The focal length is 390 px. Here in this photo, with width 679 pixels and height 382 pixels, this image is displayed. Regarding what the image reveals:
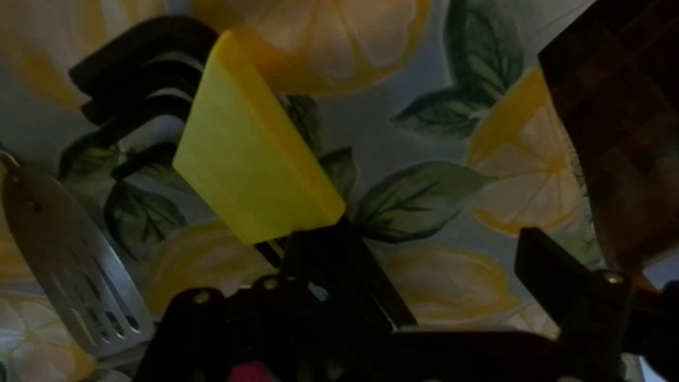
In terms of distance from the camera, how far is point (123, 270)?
0.161m

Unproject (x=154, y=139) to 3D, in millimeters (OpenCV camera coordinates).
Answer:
(-74, -21, 154)

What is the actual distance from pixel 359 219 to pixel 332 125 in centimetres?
4.7

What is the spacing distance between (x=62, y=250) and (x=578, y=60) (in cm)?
48.0

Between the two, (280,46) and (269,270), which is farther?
(269,270)

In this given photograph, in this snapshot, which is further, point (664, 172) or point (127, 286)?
point (664, 172)

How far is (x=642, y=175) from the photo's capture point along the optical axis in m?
0.499

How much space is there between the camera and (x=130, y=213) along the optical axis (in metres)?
0.173

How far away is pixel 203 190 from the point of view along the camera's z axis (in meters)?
0.154

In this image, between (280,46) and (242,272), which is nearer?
(280,46)

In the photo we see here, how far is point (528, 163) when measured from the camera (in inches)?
6.26

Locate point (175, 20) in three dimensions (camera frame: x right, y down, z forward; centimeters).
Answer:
(-5.4, -5.6, 12.7)

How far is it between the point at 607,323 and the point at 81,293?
195mm

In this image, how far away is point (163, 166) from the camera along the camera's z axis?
160mm

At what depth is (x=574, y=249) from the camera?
0.187m

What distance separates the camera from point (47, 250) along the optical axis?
6.71 inches

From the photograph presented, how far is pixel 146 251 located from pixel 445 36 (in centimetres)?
16.1

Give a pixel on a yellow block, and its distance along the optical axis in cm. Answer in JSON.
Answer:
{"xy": [254, 153], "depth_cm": 13.3}
